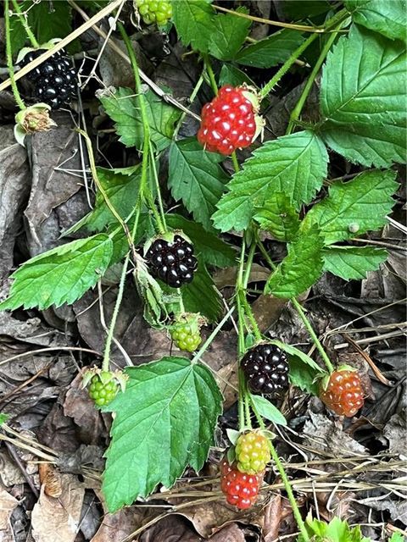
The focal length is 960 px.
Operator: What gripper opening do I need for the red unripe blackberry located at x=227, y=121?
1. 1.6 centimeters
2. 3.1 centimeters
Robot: 1. 1.6 centimeters
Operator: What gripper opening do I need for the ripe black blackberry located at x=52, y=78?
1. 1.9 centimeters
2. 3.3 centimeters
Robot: 1. 1.9 centimeters
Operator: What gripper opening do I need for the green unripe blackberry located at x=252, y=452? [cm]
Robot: 1.0 centimeters
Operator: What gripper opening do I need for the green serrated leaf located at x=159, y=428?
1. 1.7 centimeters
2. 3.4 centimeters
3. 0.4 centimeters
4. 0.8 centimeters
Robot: 2. 3.4 centimeters
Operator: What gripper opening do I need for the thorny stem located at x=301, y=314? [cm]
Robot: 0.2 centimeters
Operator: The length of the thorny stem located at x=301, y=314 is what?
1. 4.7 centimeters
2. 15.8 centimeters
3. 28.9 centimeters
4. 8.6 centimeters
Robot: 1. 4.7 centimeters
